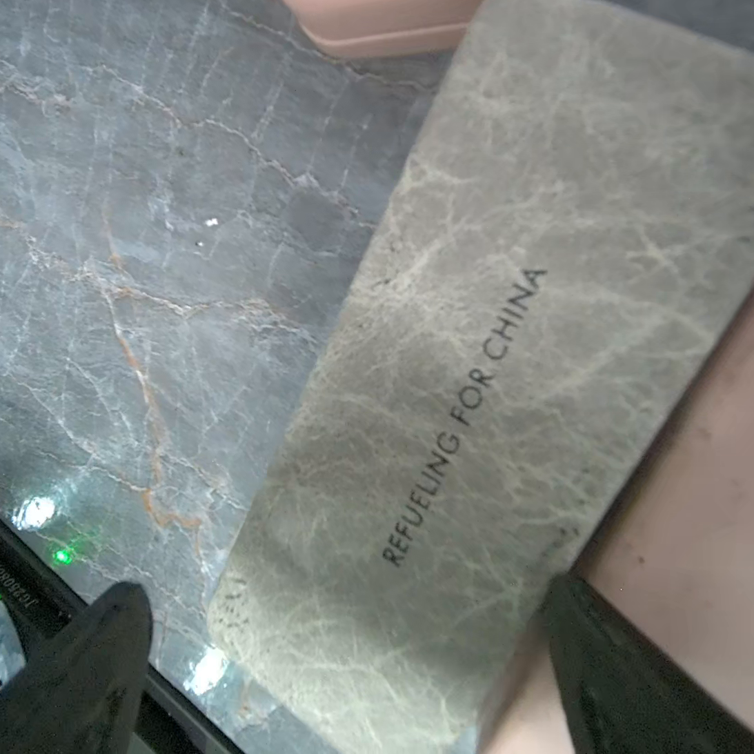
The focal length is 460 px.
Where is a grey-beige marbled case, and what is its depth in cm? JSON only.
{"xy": [620, 157], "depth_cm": 8.4}
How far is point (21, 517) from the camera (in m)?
0.191
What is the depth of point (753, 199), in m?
0.078
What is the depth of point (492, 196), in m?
0.091
